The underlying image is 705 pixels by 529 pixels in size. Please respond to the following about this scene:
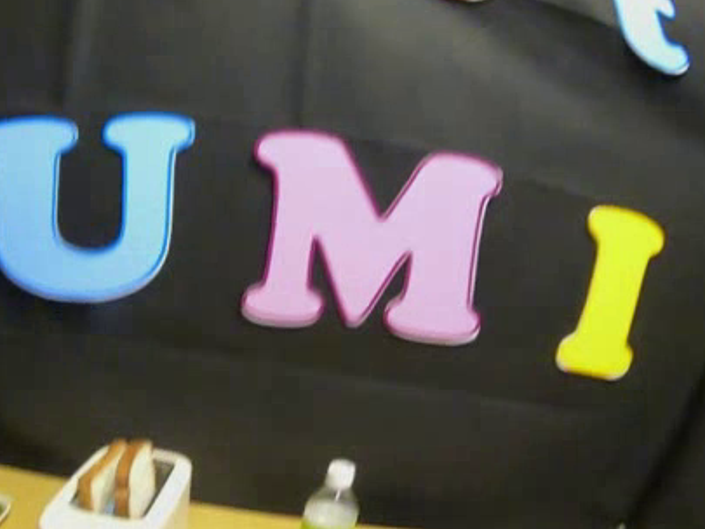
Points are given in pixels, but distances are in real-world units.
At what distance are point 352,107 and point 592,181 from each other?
1.312 feet

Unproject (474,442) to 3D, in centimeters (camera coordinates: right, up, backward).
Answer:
(20.9, -30.8, -86.9)

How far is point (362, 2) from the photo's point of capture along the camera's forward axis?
0.822 metres

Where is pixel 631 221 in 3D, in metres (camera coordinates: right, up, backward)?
(0.477, 0.111, -0.884)

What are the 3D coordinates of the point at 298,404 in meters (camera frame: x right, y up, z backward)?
(-0.078, -0.239, -0.831)

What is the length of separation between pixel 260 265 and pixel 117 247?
0.696 feet

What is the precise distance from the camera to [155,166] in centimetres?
79.1

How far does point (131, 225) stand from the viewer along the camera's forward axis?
0.791 meters

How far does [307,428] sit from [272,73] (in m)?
0.614

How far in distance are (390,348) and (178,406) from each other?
0.339 metres

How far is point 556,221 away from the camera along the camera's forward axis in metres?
0.867

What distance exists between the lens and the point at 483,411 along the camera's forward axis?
0.867m

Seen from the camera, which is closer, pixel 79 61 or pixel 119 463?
pixel 119 463

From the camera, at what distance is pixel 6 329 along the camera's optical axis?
773 millimetres

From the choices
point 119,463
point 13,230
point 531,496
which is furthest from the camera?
point 531,496

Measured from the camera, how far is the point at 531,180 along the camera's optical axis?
2.818 ft

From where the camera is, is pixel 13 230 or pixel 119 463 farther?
pixel 13 230

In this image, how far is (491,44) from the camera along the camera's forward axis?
847 mm

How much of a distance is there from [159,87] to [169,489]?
2.114ft

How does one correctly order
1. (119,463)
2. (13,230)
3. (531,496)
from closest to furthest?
(119,463) → (13,230) → (531,496)

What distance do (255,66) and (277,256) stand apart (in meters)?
0.330

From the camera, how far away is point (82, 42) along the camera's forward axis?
2.534ft
